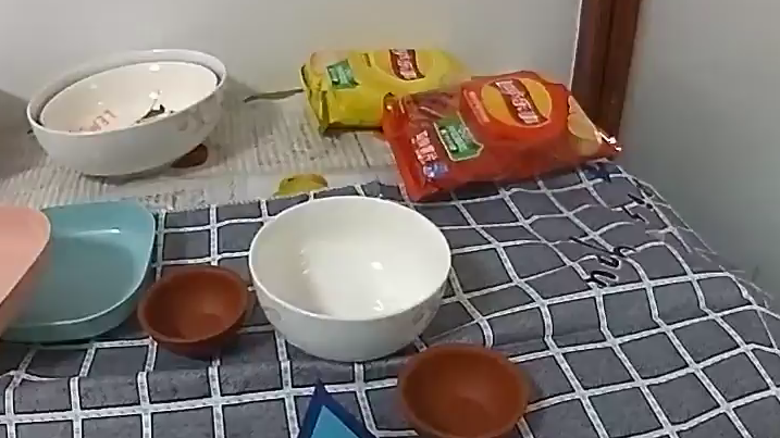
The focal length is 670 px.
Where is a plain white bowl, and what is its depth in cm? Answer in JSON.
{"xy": [347, 273], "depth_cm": 44.5}
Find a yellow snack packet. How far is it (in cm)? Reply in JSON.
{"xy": [347, 86], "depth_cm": 62.1}
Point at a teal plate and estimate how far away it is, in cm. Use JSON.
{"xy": [99, 243], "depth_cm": 49.7}
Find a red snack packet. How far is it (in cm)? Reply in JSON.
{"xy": [516, 125], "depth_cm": 55.4}
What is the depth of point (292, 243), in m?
0.44
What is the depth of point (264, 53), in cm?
70.7
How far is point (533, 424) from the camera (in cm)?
37.2
